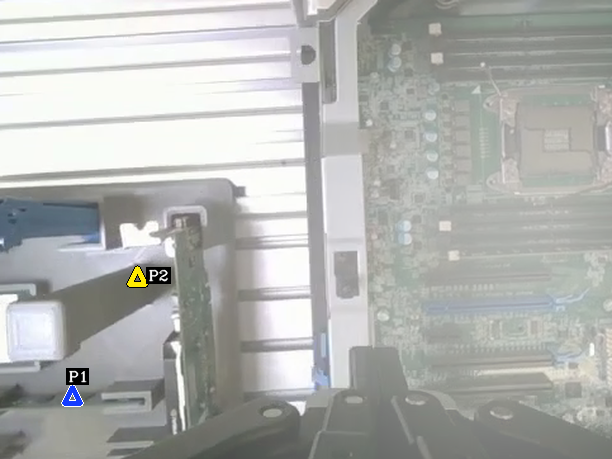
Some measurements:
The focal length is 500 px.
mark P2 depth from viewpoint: 35.7 cm.
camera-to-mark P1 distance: 38.3 cm.
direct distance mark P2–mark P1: 10.8 cm.
